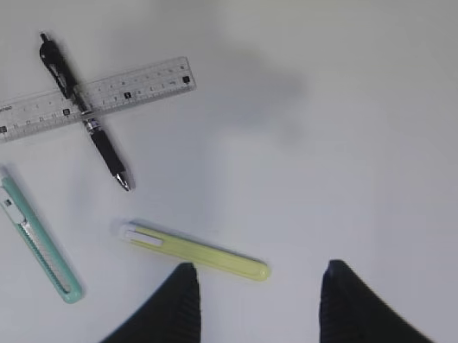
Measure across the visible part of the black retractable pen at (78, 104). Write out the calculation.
True span ≈ 14.3 cm
Endpoints: (41, 38), (125, 189)
Apparent span = √((125 - 41)² + (189 - 38)²) = 173 px
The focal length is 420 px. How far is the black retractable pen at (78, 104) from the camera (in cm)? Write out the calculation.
Distance from the camera = focal length × true span / apparent span = 420 × 14.3 / 173 = 34.7 cm
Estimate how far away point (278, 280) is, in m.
0.36
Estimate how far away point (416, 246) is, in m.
0.36
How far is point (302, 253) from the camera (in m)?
0.36
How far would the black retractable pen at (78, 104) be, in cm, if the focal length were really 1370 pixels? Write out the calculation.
Distance from the camera = focal length × true span / apparent span = 1370 × 14.3 / 173 = 113.2 cm
